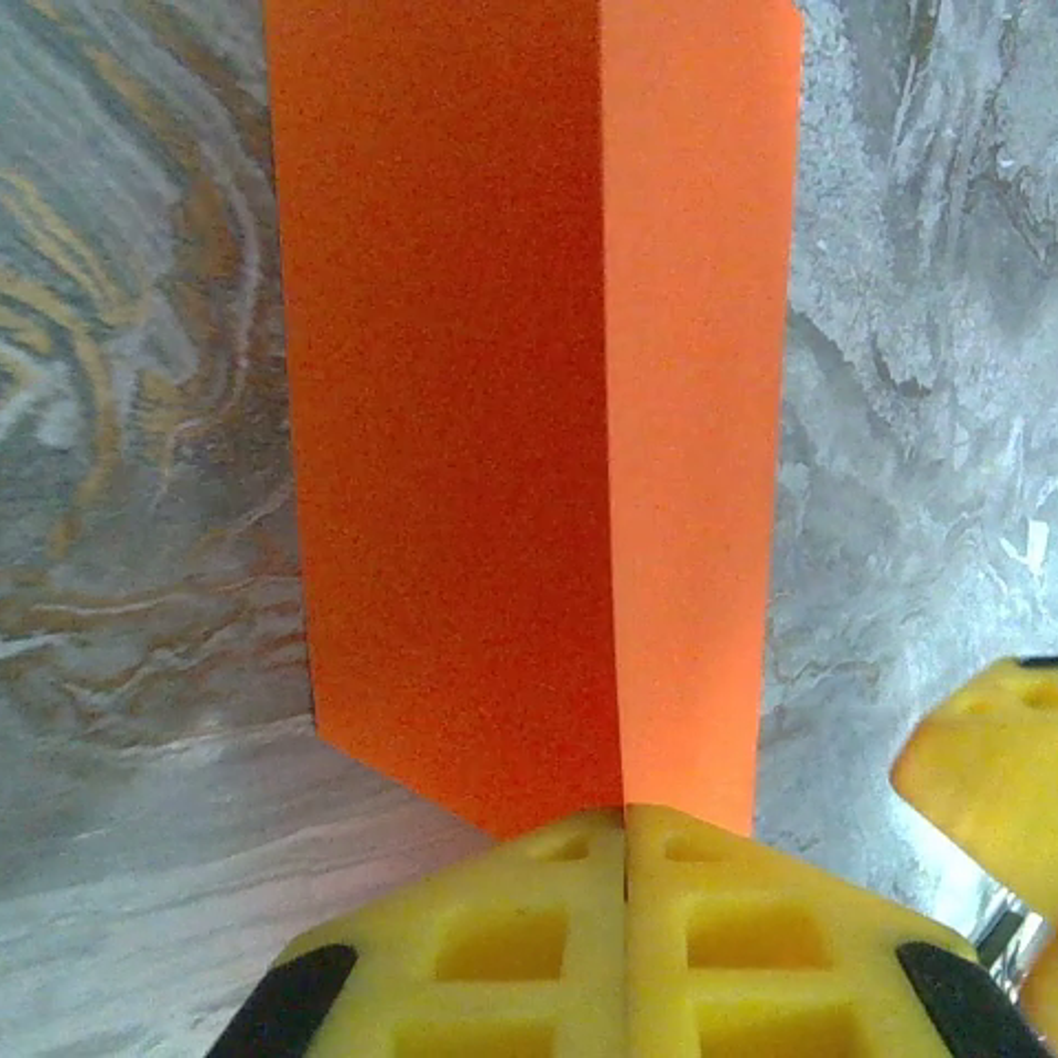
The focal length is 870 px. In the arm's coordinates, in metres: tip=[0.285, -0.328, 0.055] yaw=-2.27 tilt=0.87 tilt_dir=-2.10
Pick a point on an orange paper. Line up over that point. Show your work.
Orange paper: at (536, 192)
Spot straight below the gripper: (528, 802)
Gap right in the picture ≈ -0.001 m
Gap up in the picture ≈ 0.067 m
Picture right, in the arm's axes = (cos(yaw), sin(yaw)) = (cos(-2.27), sin(-2.27)) = (-0.644, -0.765)
Picture up, in the arm's axes = (-sin(yaw), cos(yaw)) = (0.765, -0.644)
Move = gap right × picture right + gap up × picture up = -0.001 × (-0.644, -0.765) + 0.067 × (0.765, -0.644) = (0.052, -0.042) m
New position = tip + move = (0.285, -0.328) + (0.052, -0.042) = (0.337, -0.370) m
Distance to move = √(0.052² + (-0.042)²) = 0.067 m
Already lined up (within 0.02 m)? 0.067 ≥ 0.02, so no
